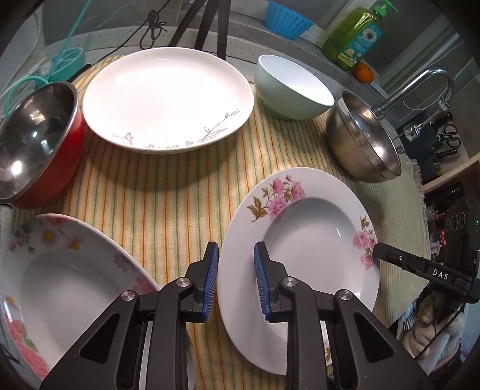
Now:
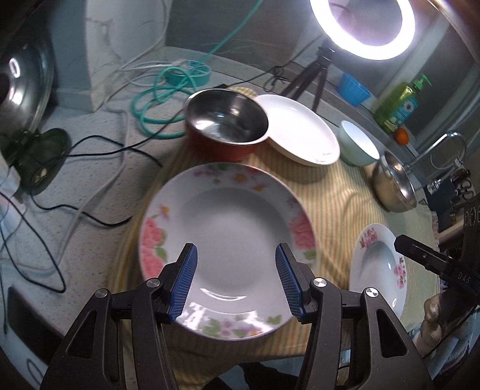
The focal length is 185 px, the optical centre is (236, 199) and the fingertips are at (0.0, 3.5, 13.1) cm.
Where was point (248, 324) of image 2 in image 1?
out of view
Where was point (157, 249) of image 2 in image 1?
[25, 340]
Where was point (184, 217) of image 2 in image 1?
[27, 300]
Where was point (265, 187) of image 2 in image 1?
[80, 242]
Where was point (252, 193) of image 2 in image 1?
[71, 253]
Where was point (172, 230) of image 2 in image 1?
[25, 318]
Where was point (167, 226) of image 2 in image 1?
[19, 316]
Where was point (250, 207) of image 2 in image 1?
[80, 272]
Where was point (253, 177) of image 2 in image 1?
[61, 231]
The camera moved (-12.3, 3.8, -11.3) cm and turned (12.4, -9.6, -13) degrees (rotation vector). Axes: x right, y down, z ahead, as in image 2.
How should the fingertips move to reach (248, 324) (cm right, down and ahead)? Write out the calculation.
Same point in image 1: out of view, so can't triangulate
Depth by eye ≈ 13.9 cm
Right of the camera ≈ 1.1 cm
Down from the camera ≈ 11.3 cm
Offset = (right, down, depth) − fingertips = (1.1, 11.3, 13.9) − (0.0, 3.5, 13.1) = (1.1, 7.8, 0.8) cm
If I closed now, would that point be between the fingertips? no
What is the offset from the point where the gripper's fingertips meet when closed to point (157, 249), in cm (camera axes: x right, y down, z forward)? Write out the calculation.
Same point in image 1: (25, 340)
Lens distortion: too large to triangulate
Depth by eye ≈ 14.9 cm
Right of the camera ≈ -7.0 cm
Down from the camera ≈ 4.4 cm
Offset = (right, down, depth) − fingertips = (-7.0, 4.4, 14.9) − (0.0, 3.5, 13.1) = (-7.0, 0.9, 1.8) cm
If I closed now, would that point be between the fingertips? no
